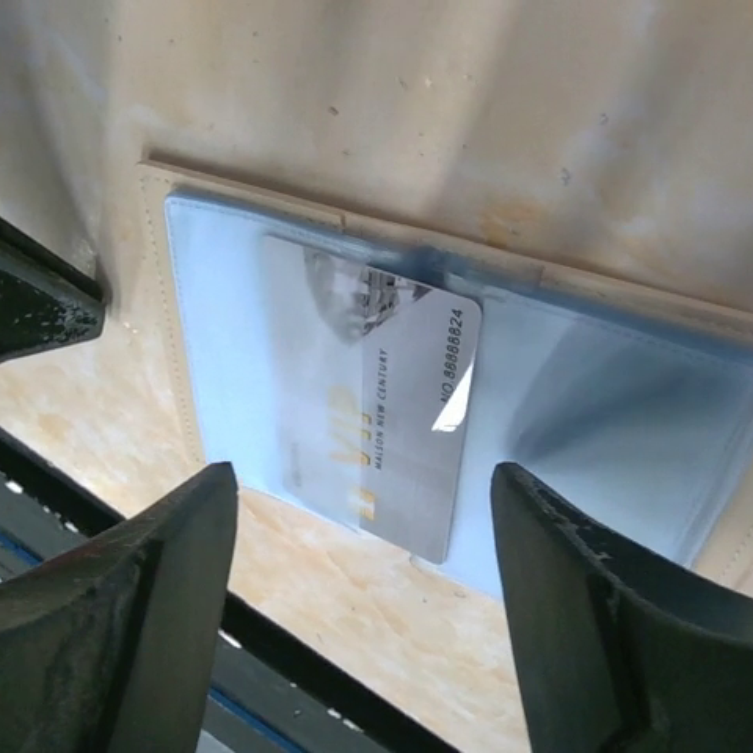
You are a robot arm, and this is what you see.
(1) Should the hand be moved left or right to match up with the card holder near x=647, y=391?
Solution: right
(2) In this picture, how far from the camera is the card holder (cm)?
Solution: 14.0cm
